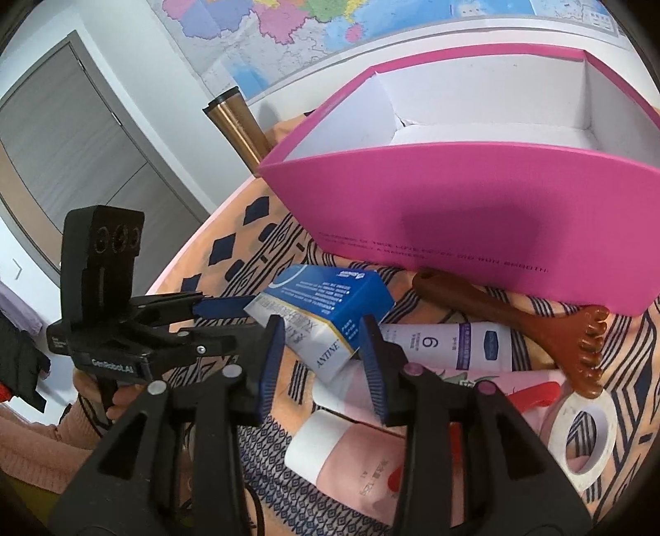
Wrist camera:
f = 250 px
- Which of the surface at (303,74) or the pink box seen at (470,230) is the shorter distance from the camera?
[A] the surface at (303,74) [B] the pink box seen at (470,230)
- B
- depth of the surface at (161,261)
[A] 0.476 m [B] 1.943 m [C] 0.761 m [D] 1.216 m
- D
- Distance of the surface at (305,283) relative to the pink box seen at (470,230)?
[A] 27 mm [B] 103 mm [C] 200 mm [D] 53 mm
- B
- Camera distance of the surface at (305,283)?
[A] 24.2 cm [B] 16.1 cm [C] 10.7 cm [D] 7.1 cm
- B
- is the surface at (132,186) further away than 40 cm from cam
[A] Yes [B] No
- A
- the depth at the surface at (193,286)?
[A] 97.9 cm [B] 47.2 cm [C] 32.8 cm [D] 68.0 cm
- C
